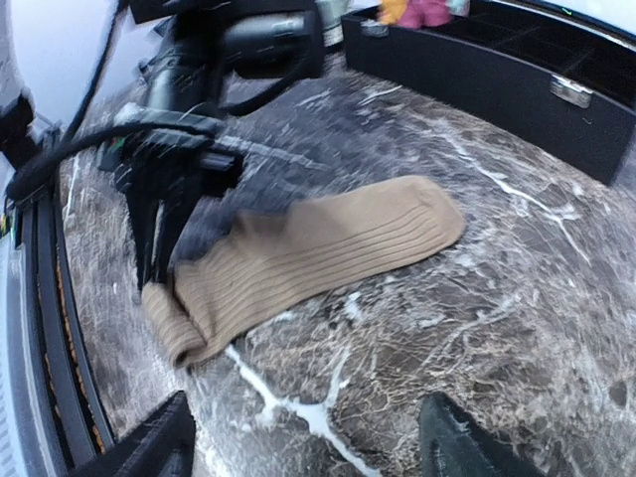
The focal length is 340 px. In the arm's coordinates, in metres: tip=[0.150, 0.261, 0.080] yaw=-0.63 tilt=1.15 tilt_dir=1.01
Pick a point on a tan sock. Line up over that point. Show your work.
Tan sock: pixel (276, 260)
Where the gripper would land: (335, 439)
Error right in the picture ≈ -0.036 m
Error up in the picture ≈ 0.117 m
Picture right, in the arm's axes = (cos(yaw), sin(yaw)) = (cos(-0.63), sin(-0.63)) = (0.808, -0.589)
Picture up, in the arm's axes = (-sin(yaw), cos(yaw)) = (0.589, 0.808)
Move = error right × picture right + error up × picture up = -0.036 × (0.808, -0.589) + 0.117 × (0.589, 0.808) = (0.040, 0.116) m
Goal = tip + move = (0.150, 0.261) + (0.040, 0.116) = (0.190, 0.377) m
Length of the move = √(0.040² + 0.116²) = 0.123 m
Lined up already (within 0.02 m)? 0.123 ≥ 0.02, so no
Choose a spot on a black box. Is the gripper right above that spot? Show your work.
Black box: pixel (544, 79)
Where the gripper would land: (335, 439)
Error right in the picture ≈ 0.198 m
Error up in the picture ≈ 0.221 m
Picture right, in the arm's axes = (cos(yaw), sin(yaw)) = (cos(-0.63), sin(-0.63)) = (0.808, -0.589)
Picture up, in the arm's axes = (-sin(yaw), cos(yaw)) = (0.589, 0.808)
Move = error right × picture right + error up × picture up = 0.198 × (0.808, -0.589) + 0.221 × (0.589, 0.808) = (0.290, 0.062) m
Goal = tip + move = (0.150, 0.261) + (0.290, 0.062) = (0.440, 0.323) m
Length of the move = √(0.290² + 0.062²) = 0.297 m
Lined up (within 0.02 m)? 0.297 ≥ 0.02, so no
